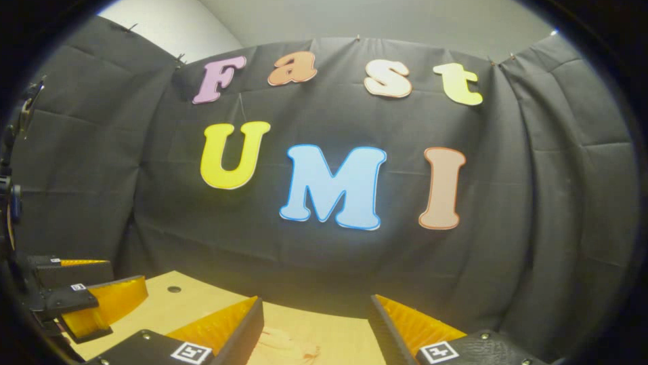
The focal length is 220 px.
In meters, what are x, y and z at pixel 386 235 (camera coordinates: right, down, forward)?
(0.199, 0.181, 0.650)

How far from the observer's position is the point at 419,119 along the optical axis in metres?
0.676

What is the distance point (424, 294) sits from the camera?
0.589m

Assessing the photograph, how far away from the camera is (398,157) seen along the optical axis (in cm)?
67.3

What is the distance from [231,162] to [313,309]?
0.681m

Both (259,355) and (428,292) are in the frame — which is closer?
(259,355)

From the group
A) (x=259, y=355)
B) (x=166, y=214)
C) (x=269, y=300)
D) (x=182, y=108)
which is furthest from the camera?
(x=182, y=108)

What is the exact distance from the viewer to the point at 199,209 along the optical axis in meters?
0.783

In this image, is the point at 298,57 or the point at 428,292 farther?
the point at 298,57

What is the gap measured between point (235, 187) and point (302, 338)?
0.619 m

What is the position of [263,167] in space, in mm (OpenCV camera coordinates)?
(-216, -63, 767)

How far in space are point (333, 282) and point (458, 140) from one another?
2.258 ft

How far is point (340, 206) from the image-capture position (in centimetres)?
70.0

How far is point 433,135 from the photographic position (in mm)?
657

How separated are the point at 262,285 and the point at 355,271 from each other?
34.1cm

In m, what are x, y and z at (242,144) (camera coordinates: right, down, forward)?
(-0.309, -0.172, 0.795)

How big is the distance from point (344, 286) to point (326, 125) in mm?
618

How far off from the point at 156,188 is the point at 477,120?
4.560ft

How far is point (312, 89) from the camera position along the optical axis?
2.561 feet

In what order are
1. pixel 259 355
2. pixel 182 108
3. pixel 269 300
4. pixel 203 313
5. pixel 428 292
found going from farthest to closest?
pixel 182 108 → pixel 269 300 → pixel 428 292 → pixel 203 313 → pixel 259 355

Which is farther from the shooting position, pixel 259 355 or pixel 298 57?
pixel 298 57

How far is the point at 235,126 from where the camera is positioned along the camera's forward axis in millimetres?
818

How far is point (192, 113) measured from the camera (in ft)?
2.889
